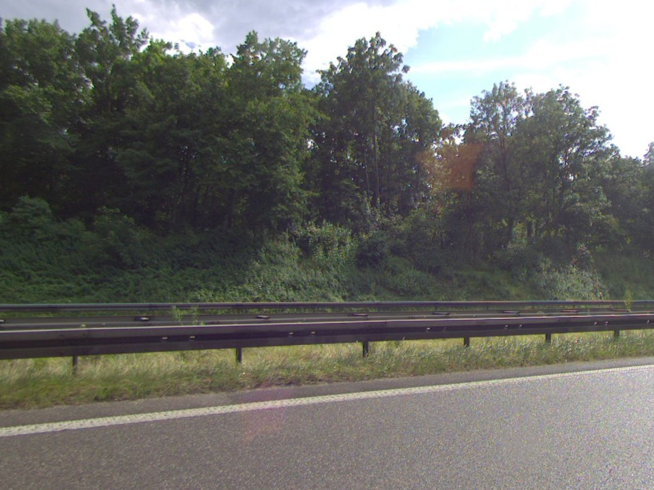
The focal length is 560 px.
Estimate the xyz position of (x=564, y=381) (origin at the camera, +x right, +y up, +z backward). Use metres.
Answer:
(3.27, -1.80, -7.38)

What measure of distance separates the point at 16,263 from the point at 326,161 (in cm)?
2961

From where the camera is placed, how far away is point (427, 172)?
52406 millimetres

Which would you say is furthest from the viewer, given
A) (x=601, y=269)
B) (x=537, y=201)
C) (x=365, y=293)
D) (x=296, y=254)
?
(x=537, y=201)

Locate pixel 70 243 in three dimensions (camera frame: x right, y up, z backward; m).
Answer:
(-13.60, 0.06, -31.60)

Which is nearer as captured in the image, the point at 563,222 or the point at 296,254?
the point at 296,254

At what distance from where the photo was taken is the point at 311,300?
3004cm

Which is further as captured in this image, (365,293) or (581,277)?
(581,277)

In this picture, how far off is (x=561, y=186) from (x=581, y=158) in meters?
3.49

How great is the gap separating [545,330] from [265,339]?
559 centimetres

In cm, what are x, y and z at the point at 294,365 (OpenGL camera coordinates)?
(-43, -156, -758)

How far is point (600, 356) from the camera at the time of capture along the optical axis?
9.66m

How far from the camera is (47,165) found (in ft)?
131

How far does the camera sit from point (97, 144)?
40287mm

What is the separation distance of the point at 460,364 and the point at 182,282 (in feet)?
81.9

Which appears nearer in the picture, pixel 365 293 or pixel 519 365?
pixel 519 365

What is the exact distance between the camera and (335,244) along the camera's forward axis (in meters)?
38.7

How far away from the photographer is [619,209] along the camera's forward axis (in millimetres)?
57636

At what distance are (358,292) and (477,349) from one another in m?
26.3

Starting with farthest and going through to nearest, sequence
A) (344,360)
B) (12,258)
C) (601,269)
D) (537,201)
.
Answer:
(537,201) > (601,269) > (12,258) > (344,360)

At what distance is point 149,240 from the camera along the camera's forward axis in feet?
110

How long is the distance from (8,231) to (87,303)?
28.6ft

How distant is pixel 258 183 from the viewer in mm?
34360
